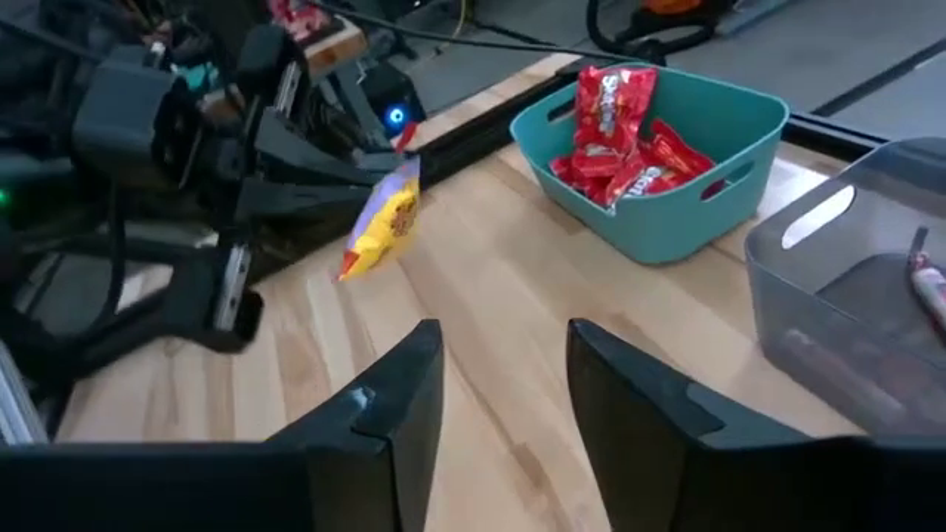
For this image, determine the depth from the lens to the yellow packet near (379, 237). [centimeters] approx. 23.0 centimeters
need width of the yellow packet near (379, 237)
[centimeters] approx. 2.6 centimeters
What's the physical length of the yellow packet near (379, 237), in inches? approx. 2.5 inches
